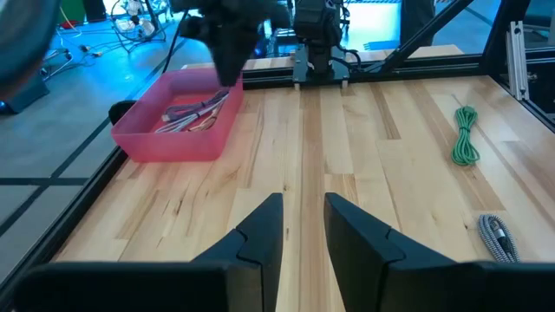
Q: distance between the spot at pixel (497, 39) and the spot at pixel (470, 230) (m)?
Approximately 0.440 m
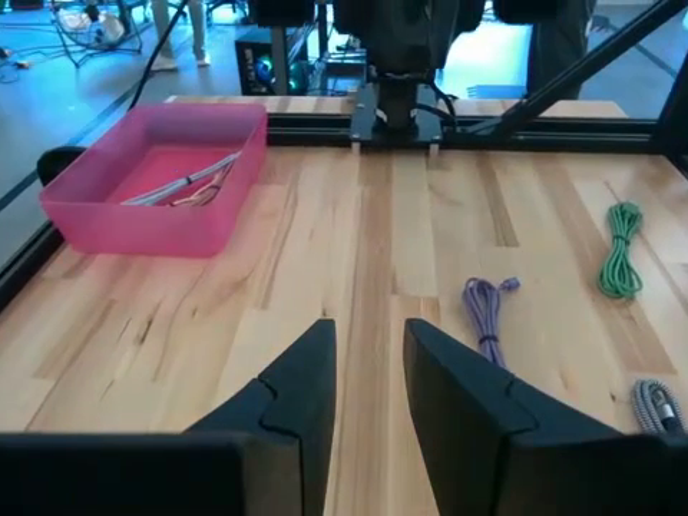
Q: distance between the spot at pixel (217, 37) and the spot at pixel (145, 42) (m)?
Approximately 0.692 m
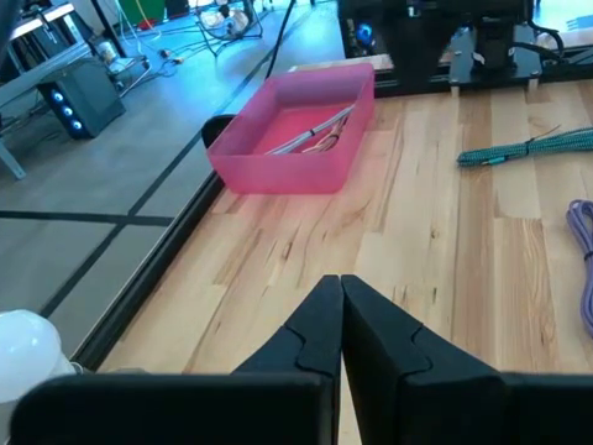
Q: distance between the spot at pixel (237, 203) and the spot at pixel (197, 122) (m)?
Approximately 2.613 m
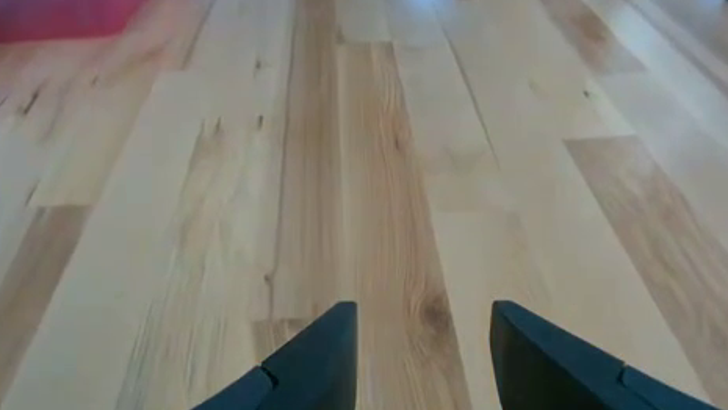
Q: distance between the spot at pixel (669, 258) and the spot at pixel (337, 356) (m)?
Approximately 0.207 m
